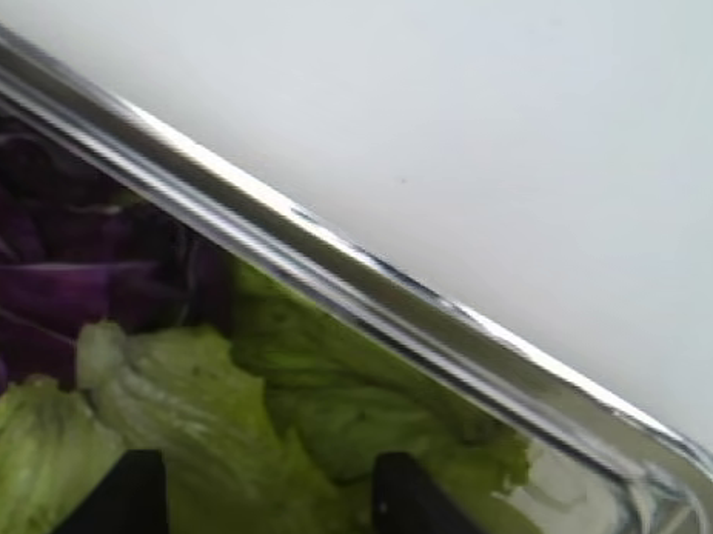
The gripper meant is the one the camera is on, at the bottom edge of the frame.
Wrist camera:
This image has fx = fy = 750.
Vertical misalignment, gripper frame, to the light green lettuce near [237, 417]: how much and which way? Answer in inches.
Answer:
Approximately 0.5 inches up.
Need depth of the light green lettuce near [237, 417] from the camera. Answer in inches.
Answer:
4.9 inches from the camera.
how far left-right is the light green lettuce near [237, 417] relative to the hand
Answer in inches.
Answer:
0.2 inches left, approximately.
